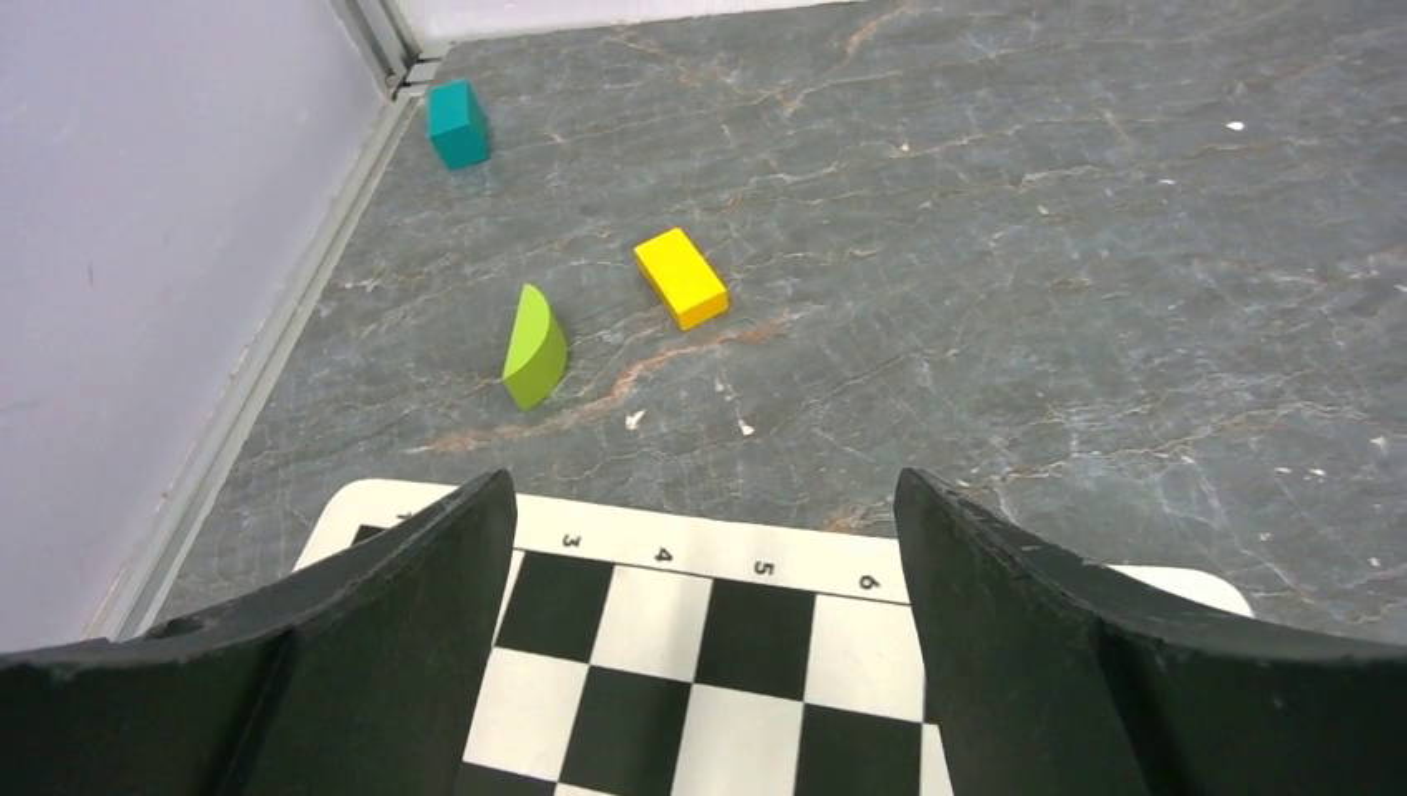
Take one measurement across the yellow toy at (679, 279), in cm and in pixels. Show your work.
Actual span: about 2.6 cm
Endpoints: (659, 293), (706, 262)
Span in pixels = sqrt((706 - 659)^2 + (293 - 262)^2) = 56 px
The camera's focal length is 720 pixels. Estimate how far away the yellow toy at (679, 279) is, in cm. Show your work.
Distance = focal length * actual span / span in pixels = 720 * 2.6 / 56 = 33.4 cm
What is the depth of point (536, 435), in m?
0.304
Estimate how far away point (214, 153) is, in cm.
38.1
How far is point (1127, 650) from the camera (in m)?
0.068
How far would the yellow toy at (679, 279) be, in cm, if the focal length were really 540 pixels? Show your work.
Distance = focal length * actual span / span in pixels = 540 * 2.6 / 56 = 25.1 cm
